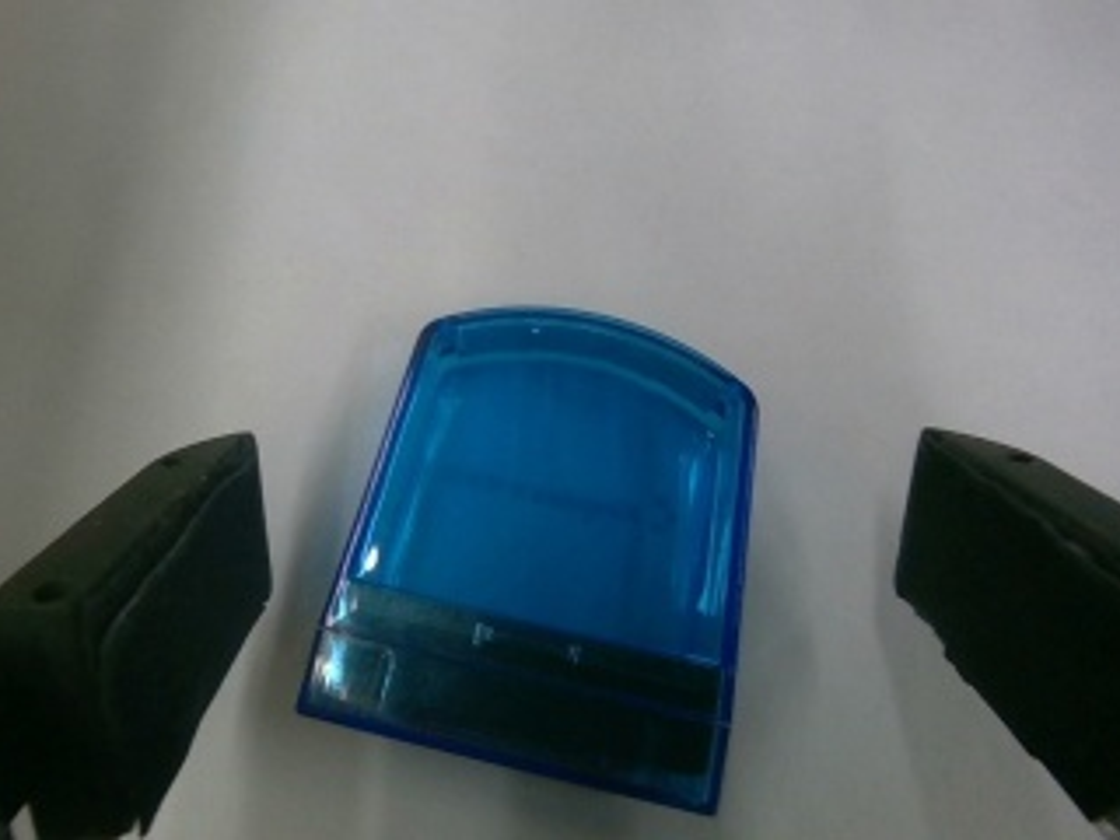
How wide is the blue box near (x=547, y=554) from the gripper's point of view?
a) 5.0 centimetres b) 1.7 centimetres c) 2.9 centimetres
a

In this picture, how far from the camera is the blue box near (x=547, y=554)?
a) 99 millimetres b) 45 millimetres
a

